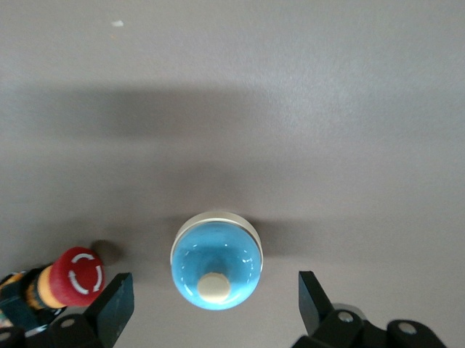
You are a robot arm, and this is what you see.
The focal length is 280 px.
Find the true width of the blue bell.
5.7 centimeters
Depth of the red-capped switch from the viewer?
17.3 centimeters
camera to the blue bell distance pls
16.1 centimeters
